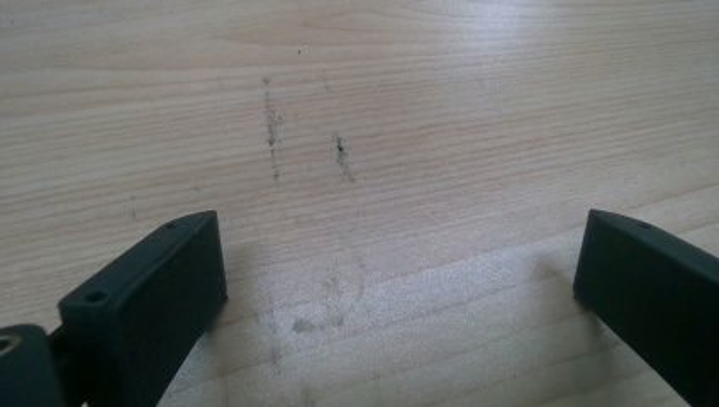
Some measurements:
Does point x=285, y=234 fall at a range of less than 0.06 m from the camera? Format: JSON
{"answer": false}
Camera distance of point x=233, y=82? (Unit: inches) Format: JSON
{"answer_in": 5.1}
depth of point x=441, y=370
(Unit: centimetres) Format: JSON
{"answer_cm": 8.9}
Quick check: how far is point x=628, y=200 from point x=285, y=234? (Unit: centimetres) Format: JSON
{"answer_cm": 10.2}
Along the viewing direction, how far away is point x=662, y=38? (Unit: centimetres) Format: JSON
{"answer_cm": 13.9}
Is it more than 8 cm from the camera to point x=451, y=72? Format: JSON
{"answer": true}
